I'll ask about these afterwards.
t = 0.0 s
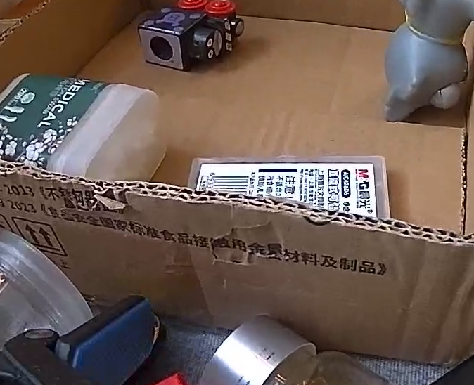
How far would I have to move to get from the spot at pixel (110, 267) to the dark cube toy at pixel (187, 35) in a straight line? approximately 6.6 in
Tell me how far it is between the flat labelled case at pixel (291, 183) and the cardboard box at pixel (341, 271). approximately 3.0 in
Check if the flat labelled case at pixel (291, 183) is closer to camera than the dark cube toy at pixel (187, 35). yes
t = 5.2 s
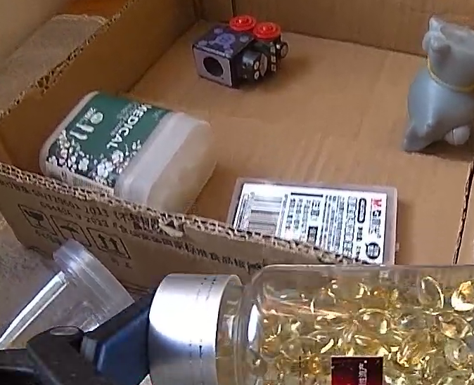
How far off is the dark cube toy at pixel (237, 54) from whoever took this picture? approximately 13.6 in
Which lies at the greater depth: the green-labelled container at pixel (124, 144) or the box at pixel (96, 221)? the green-labelled container
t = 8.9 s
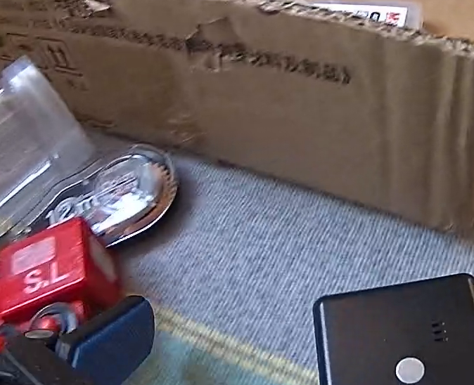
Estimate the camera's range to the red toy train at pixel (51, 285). approximately 6.1 in
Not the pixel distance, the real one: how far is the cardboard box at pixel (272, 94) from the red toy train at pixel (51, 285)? approximately 3.5 in
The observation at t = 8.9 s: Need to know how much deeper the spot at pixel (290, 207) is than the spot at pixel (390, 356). approximately 1.9 in
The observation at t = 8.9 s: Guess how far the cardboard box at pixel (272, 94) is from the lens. approximately 5.8 in
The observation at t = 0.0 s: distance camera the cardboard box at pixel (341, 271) approximately 5.9 in
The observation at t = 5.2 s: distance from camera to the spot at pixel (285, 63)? approximately 14.9 in
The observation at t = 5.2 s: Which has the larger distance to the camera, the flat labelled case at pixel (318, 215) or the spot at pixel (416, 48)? the spot at pixel (416, 48)
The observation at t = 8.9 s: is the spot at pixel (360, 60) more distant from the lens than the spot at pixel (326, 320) no
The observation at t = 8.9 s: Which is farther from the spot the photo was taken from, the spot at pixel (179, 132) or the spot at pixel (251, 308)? the spot at pixel (179, 132)
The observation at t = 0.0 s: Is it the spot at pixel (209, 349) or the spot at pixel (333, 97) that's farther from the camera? the spot at pixel (333, 97)
